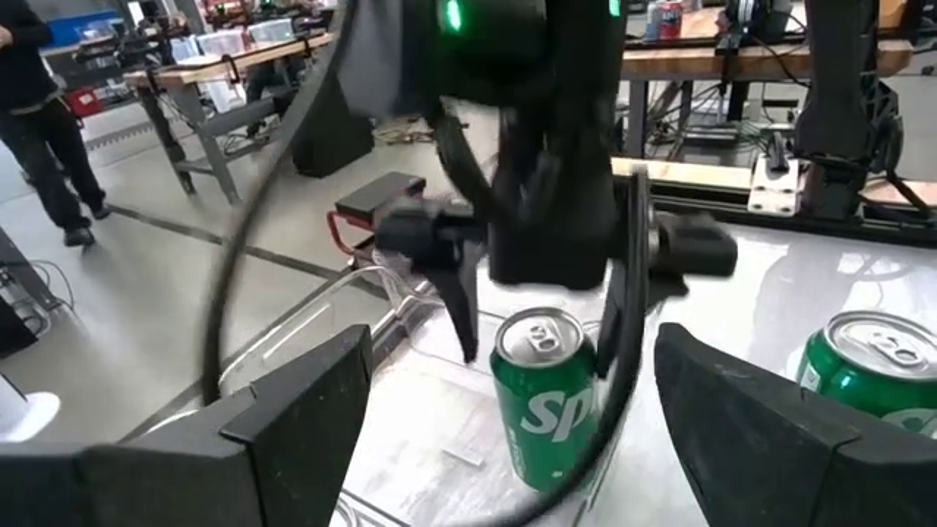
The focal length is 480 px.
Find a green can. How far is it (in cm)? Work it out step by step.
Location: (545, 350)
Edges: (501, 407), (595, 387)
Size in the image = √((595 − 501)² + (407 − 387)²) = 96 px
Real size ≈ 5.7 cm
Depth = focal length × real size ÷ size in the image = 480 × 5.7 ÷ 96 = 28.5 cm
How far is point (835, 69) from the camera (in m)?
0.44
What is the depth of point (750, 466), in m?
0.07
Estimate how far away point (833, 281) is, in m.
0.48
